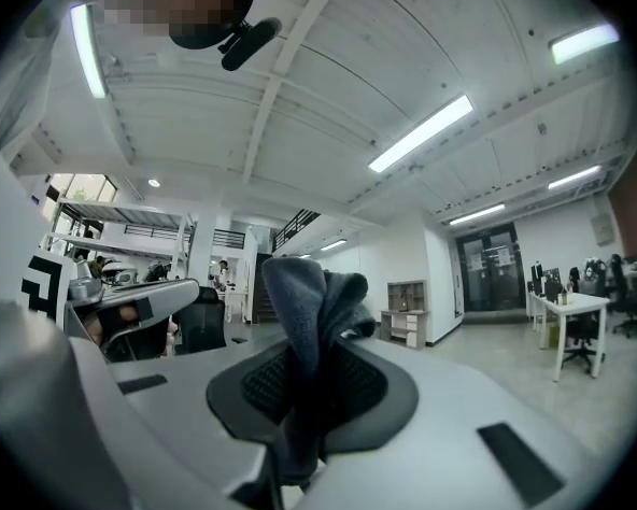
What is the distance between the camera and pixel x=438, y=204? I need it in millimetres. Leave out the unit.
3032

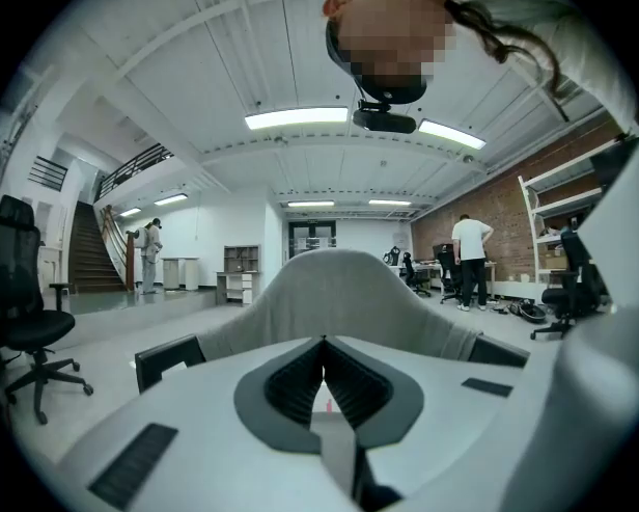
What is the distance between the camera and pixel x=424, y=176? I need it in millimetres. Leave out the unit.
3112

